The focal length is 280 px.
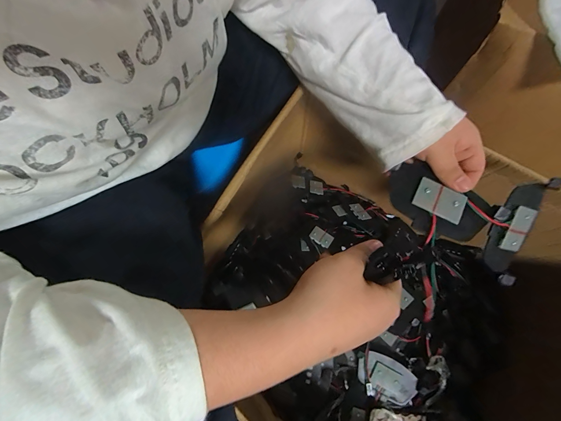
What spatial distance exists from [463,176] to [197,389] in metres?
0.284

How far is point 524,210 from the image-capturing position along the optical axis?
27.6cm

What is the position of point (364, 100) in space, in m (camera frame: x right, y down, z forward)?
(0.083, -0.108, 0.273)

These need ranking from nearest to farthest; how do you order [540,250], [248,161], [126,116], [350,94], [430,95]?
1. [126,116]
2. [430,95]
3. [350,94]
4. [248,161]
5. [540,250]

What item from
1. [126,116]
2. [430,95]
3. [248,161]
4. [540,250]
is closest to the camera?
[126,116]

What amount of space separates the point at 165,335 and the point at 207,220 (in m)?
0.193

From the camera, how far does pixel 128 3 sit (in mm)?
138

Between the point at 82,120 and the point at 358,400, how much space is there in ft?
1.713

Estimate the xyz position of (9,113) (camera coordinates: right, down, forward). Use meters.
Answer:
(-0.134, -0.048, 0.137)

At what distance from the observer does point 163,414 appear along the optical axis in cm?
13.7

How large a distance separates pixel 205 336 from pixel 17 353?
0.286ft

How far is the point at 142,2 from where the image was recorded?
5.66 inches

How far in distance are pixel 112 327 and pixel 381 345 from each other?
1.555 feet

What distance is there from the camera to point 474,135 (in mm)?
254

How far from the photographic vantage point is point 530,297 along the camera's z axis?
1.670 feet

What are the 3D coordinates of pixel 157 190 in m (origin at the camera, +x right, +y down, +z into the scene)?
(-0.131, -0.021, 0.295)

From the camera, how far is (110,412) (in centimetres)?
13.1

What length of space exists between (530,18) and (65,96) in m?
0.588

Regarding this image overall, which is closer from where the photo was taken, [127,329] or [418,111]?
[127,329]

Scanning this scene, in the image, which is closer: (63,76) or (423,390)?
(63,76)

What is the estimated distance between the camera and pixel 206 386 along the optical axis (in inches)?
5.75

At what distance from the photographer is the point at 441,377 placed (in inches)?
18.47

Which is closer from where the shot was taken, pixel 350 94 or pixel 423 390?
pixel 350 94
